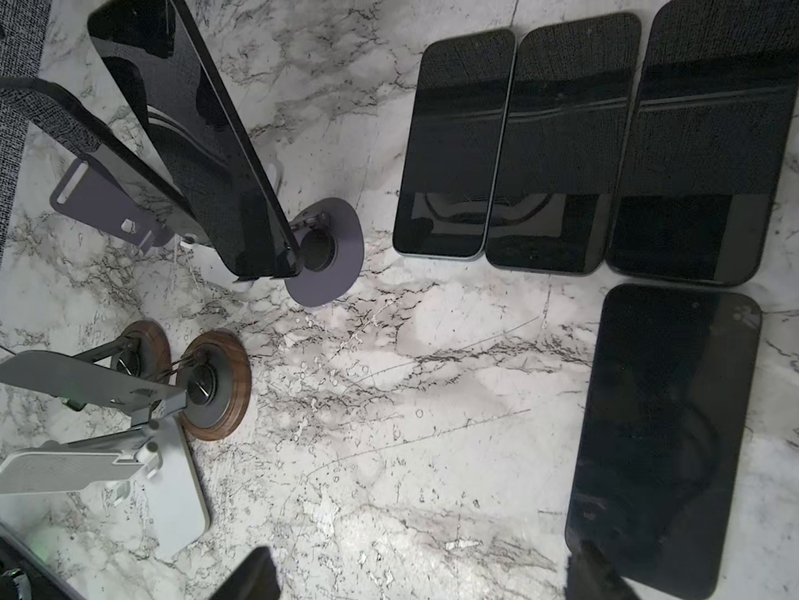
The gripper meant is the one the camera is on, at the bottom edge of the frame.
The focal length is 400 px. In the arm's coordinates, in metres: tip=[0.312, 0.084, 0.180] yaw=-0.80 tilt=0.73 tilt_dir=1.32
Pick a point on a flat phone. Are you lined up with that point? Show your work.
Flat phone: pixel (663, 434)
Spot straight below the gripper: (519, 466)
Offset right in the image: about 0.077 m
Offset up in the image: about 0.022 m
Image right, in the arm's axes = (cos(yaw), sin(yaw)) = (cos(-0.80), sin(-0.80)) = (0.697, -0.717)
Image up, in the arm's axes = (-sin(yaw), cos(yaw)) = (0.717, 0.697)
Move = offset right * image right + offset up * image up = 0.077 * (0.697, -0.717) + 0.022 * (0.717, 0.697) = (0.069, -0.040) m
Target = tip + move = (0.312, 0.084) + (0.069, -0.040) = (0.381, 0.044) m
Distance to move = sqrt(0.069^2 + (-0.040)^2) = 0.080 m
Lined up (within 0.02 m)? 0.080 >= 0.02, so no
